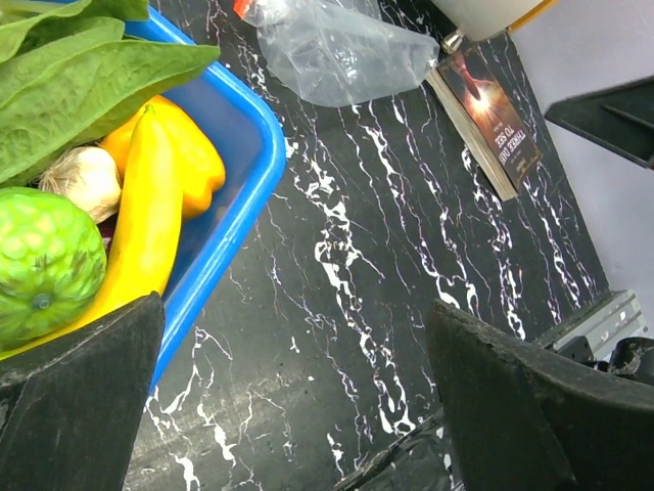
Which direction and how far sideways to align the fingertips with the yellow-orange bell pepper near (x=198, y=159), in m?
left: 0.065
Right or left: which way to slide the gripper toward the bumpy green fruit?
left
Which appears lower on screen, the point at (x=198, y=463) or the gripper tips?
The point at (x=198, y=463).
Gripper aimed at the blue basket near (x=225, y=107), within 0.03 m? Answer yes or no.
No.
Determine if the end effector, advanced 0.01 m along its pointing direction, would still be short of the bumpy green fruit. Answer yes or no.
Yes.
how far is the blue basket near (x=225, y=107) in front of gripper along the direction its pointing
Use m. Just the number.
0.180
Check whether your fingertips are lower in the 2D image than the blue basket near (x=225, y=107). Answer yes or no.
Yes.
